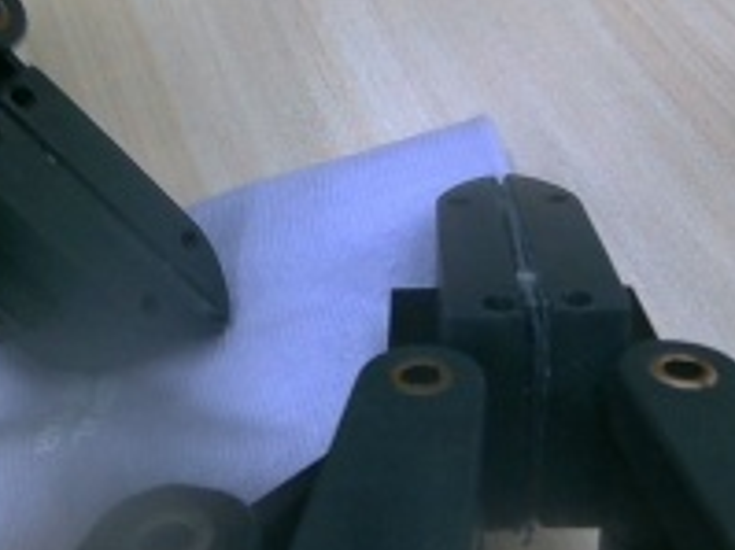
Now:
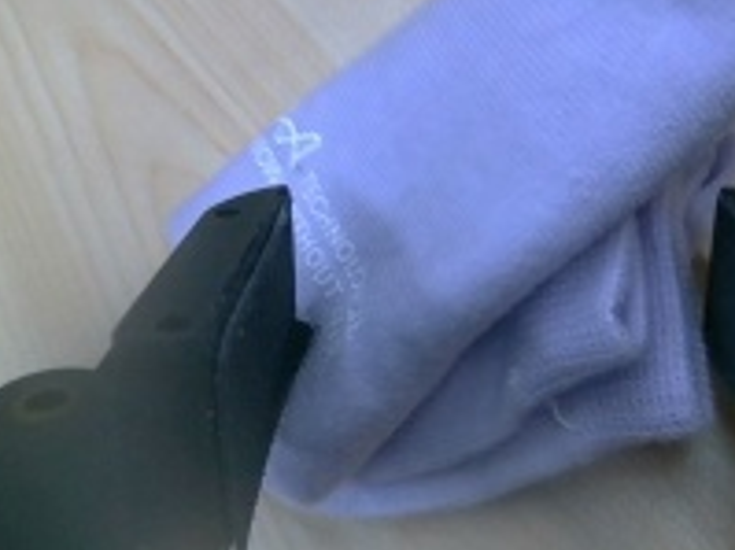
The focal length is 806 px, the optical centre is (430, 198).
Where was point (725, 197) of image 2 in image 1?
on the gripper
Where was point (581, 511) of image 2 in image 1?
out of view
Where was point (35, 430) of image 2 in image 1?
on the gripper
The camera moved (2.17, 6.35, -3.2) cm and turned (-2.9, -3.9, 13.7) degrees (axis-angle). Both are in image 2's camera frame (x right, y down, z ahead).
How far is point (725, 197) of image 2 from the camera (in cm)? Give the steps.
Match in image 1: it moves with the camera, so can't triangulate
Estimated depth ≈ 8.9 cm
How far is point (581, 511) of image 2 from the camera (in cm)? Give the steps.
Match in image 1: out of view, so can't triangulate
Estimated depth ≈ 10.6 cm
